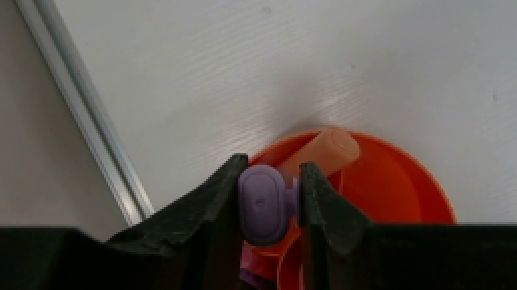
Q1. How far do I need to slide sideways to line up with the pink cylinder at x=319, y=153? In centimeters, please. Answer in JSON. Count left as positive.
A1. {"left_cm": -2.1}

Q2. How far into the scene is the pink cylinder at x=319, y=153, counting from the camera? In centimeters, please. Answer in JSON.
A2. {"result_cm": 20.3}

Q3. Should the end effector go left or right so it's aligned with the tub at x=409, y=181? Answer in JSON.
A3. {"result": "right"}

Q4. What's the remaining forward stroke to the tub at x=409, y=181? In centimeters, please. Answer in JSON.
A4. {"result_cm": 4.9}

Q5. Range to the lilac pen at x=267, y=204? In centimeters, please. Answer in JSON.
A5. {"result_cm": 12.3}

